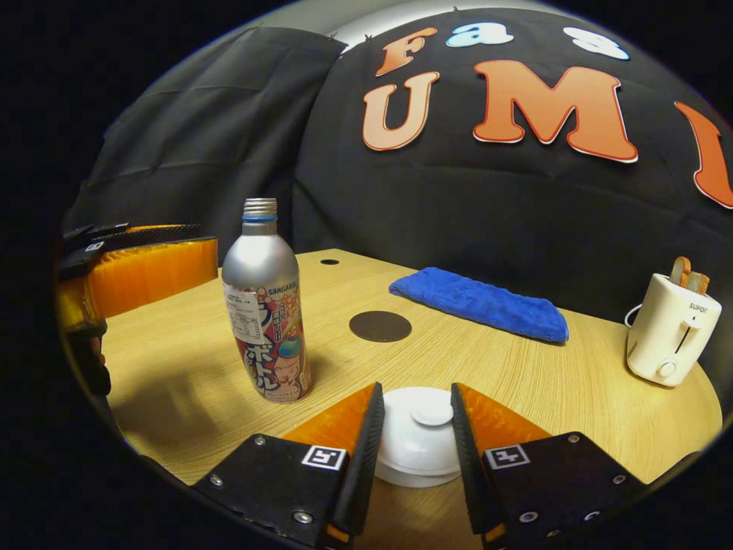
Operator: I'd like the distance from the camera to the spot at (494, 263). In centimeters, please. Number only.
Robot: 48.8
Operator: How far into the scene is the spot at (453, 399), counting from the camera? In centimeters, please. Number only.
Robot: 12.1
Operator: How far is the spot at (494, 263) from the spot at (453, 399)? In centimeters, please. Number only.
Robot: 45.0
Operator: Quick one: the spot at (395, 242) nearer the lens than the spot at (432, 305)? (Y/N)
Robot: N.
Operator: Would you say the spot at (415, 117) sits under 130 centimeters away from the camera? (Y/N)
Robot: Y.
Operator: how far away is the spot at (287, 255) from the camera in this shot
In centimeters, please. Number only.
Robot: 17.8
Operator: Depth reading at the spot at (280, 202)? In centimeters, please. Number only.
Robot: 95.2
